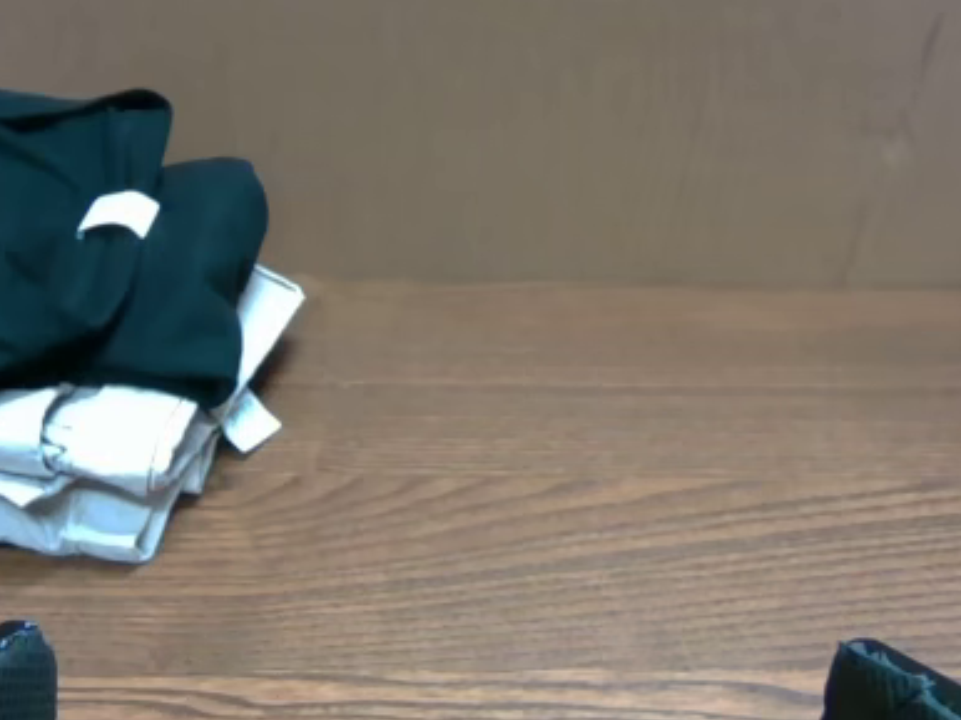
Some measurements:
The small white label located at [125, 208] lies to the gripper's left.
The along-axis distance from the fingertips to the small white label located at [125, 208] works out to 0.31 m.
